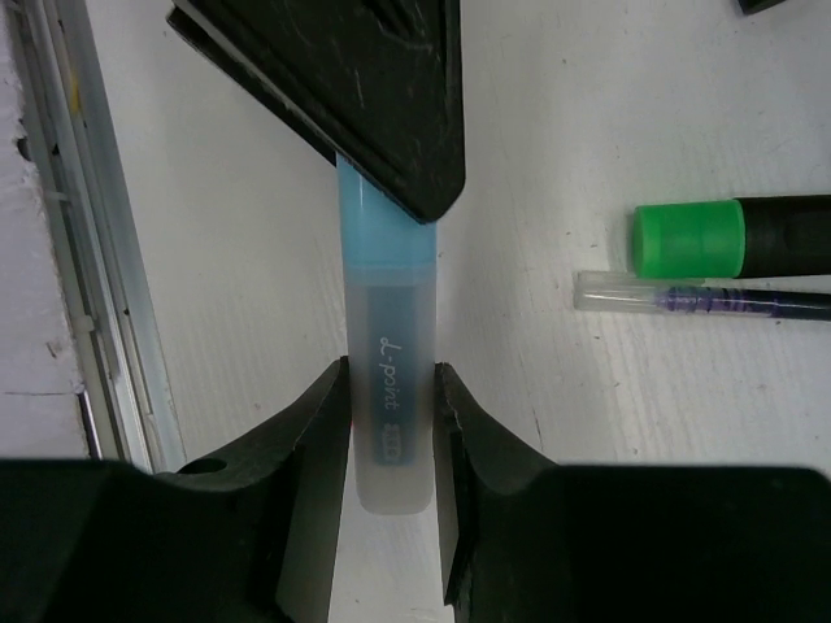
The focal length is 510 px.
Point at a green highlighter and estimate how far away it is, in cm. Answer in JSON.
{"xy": [771, 236], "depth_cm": 16.6}
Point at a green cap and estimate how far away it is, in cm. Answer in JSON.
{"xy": [682, 240], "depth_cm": 17.1}
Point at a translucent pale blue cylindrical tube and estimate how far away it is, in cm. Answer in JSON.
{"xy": [387, 247], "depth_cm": 12.8}
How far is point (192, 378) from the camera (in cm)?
22.7
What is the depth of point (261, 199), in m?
0.218
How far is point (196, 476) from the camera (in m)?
0.068
